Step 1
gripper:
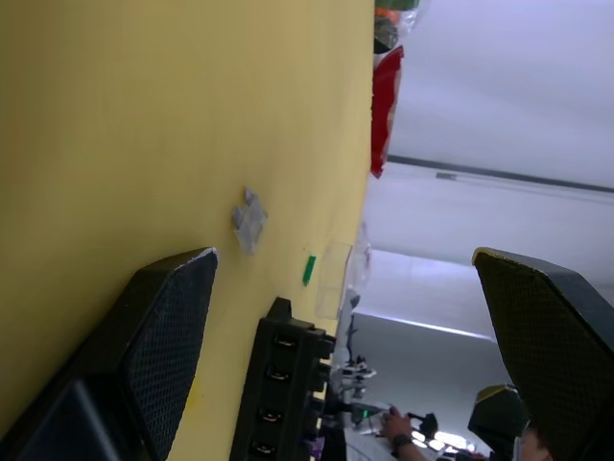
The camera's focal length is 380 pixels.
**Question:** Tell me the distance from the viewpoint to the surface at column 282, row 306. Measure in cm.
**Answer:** About 21 cm.

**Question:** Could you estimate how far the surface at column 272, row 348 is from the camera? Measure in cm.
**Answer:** About 18 cm.

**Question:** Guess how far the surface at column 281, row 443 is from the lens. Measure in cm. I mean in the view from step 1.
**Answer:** About 17 cm.

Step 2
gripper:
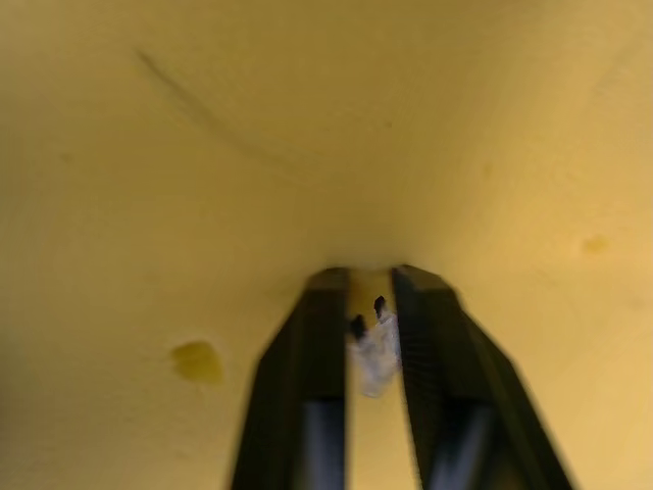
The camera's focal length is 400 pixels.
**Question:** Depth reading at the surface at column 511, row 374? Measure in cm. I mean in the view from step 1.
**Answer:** About 8 cm.

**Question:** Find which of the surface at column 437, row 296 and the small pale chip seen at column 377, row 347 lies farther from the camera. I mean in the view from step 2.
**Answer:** The small pale chip seen at column 377, row 347.

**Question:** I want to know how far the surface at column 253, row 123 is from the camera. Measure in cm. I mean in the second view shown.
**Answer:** About 8 cm.

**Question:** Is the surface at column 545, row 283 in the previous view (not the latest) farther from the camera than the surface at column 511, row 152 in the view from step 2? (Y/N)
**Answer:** N.

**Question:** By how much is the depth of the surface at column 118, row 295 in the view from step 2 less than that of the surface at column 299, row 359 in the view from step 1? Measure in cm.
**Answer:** 9 cm.

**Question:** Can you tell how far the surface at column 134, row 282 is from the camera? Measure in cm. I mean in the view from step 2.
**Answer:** About 9 cm.

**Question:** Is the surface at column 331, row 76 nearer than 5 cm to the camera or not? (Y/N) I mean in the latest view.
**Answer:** N.

